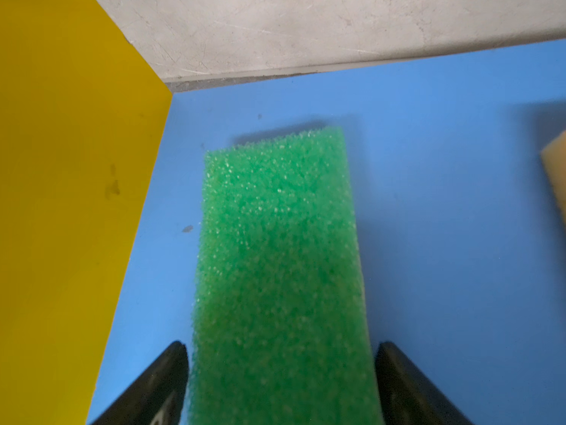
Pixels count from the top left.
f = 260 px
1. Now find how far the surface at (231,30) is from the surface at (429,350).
39cm.
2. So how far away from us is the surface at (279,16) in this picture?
31cm.
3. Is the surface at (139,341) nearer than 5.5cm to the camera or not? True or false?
False.
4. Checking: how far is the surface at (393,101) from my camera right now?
13cm.
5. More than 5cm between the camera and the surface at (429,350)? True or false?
True.
